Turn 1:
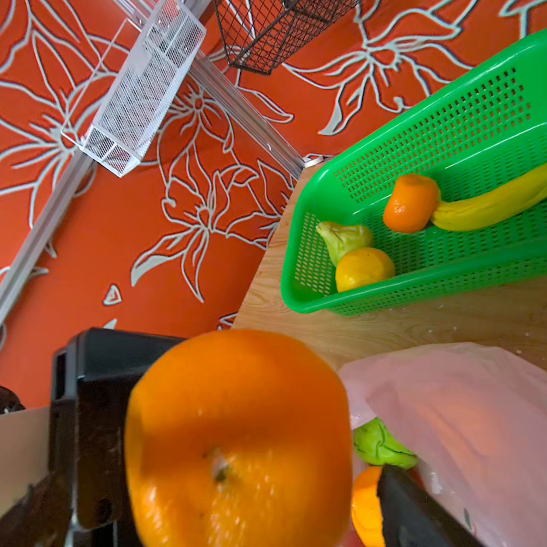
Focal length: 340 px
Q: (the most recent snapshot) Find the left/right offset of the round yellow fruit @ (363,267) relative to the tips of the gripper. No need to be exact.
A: 185 millimetres to the right
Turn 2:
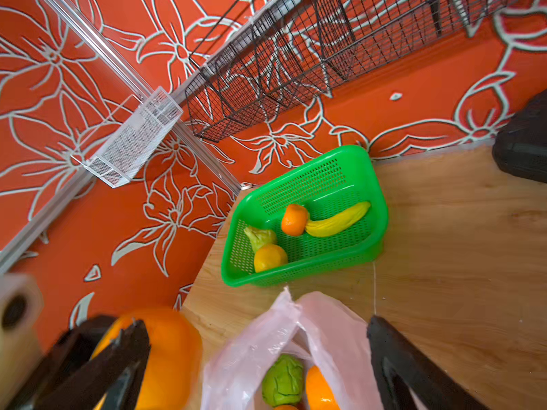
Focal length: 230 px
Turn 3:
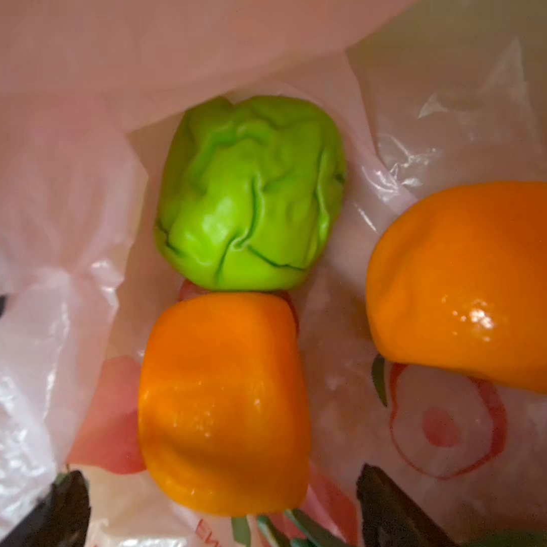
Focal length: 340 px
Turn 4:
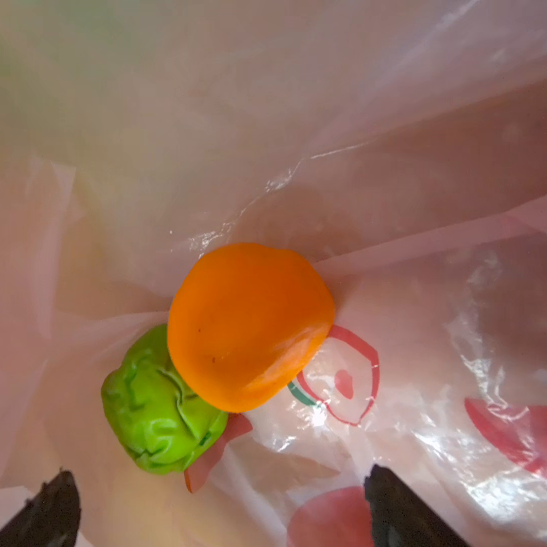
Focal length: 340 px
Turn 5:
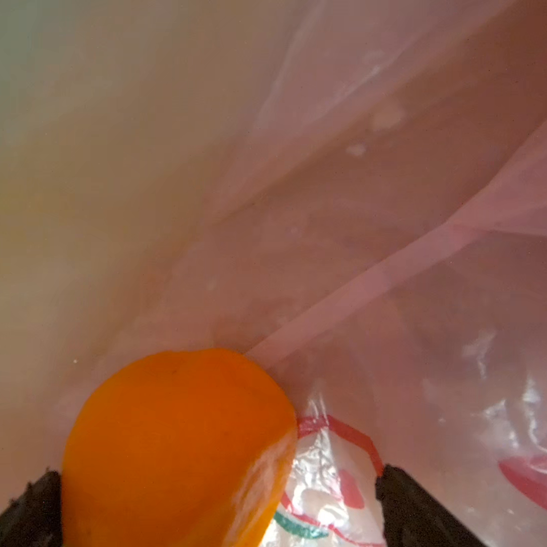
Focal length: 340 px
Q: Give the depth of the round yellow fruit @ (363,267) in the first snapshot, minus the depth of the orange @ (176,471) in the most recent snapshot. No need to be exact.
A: 349 millimetres
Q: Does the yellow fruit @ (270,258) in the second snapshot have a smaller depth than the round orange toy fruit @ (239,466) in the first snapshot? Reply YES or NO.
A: NO
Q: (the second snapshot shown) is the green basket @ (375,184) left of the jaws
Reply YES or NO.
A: NO
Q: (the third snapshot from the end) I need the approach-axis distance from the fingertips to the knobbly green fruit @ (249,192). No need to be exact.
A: approx. 47 millimetres
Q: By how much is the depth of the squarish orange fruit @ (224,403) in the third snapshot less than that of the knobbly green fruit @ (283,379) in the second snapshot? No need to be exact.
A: 249 millimetres
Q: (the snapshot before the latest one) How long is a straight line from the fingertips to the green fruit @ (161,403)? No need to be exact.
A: approx. 68 millimetres
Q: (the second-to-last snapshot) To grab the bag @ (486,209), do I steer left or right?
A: right
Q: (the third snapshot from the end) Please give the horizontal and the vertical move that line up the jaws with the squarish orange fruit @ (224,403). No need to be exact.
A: 1 millimetre to the right, 14 millimetres up
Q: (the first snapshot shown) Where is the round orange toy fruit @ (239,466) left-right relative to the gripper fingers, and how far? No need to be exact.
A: 5 millimetres to the right
